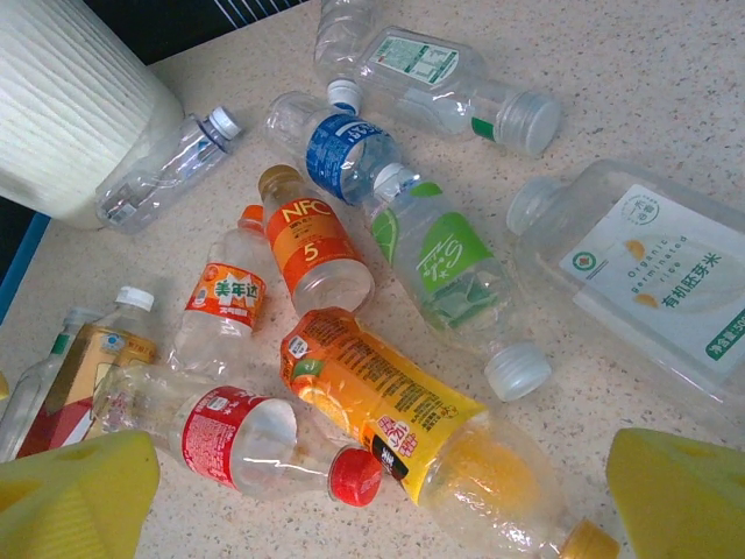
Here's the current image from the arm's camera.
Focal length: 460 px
how far forward must the claw go to be level with the green-printed white label at x=427, y=63
A. 17.6 inches
B. 11.9 inches
B
Distance of the orange-label bottle at x=306, y=235 from the gripper fingertips?
A. 9.5 inches
B. 4.4 inches
A
How far does the hand need to go straight ahead to be even with the orange juice bottle at x=463, y=462?
A. 1.7 inches
B. 3.5 inches
B
Does the orange juice bottle at x=463, y=462 lie left or right of the jaws?
A. left
B. right
B
in gripper-cam coordinates, is the orange juice bottle at x=463, y=462 an up move or a down move?
A. up
B. down
B
If the end effector should aim straight at the green-printed white label at x=427, y=63, what in-plane move is needed?
A. right by 1.4 inches and up by 2.8 inches
B. left by 1.4 inches and up by 2.8 inches
C. left by 1.4 inches and down by 2.8 inches
D. right by 1.4 inches and down by 2.8 inches
A
